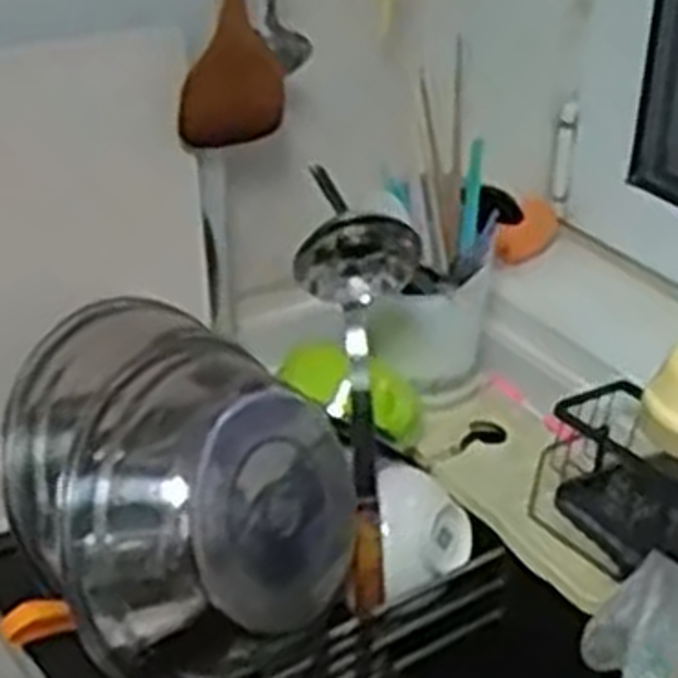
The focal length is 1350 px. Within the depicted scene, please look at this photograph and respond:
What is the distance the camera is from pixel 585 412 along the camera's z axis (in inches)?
40.94

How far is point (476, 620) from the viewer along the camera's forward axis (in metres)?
1.060

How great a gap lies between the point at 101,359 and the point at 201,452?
0.130 m

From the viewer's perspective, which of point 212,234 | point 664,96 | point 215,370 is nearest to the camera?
point 215,370

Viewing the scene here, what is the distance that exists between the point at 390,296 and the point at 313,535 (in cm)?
21.8

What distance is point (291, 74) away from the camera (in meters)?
1.061

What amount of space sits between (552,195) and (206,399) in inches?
20.08

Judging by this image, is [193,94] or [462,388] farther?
[462,388]

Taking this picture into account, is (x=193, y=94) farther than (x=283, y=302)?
No

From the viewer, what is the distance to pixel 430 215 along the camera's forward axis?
111.2cm

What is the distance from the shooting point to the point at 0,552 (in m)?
1.000

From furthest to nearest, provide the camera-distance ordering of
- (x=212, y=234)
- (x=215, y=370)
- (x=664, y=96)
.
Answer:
1. (x=664, y=96)
2. (x=212, y=234)
3. (x=215, y=370)

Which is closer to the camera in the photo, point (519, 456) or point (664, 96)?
point (519, 456)

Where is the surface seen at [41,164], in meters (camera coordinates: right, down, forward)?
(-0.208, -0.123, 0.963)

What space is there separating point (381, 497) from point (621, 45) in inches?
19.00

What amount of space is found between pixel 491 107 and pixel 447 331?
0.765 ft

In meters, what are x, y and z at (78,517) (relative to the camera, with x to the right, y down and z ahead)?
(-0.168, 0.114, 0.913)

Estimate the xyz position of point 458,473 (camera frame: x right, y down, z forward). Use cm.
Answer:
(9.6, 10.7, 108.6)

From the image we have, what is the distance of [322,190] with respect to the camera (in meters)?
1.103

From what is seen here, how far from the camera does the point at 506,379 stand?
4.106 feet

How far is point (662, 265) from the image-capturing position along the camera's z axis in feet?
4.364

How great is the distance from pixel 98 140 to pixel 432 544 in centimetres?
38.8

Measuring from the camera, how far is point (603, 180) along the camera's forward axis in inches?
50.50
